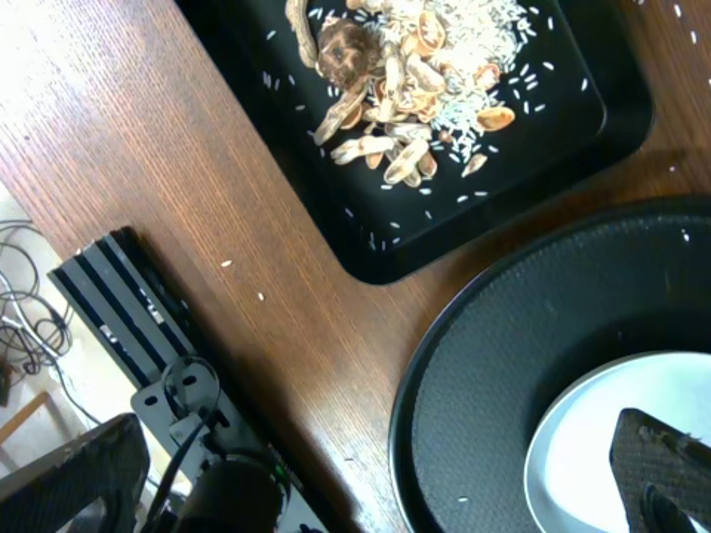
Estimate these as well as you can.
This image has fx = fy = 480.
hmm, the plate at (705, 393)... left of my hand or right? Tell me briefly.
Right, judging by the image.

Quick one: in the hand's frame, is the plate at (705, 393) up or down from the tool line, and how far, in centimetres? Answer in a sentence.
You'd move 14.4 cm down.

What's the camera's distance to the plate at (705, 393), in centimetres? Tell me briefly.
Looks like 32.0 cm.

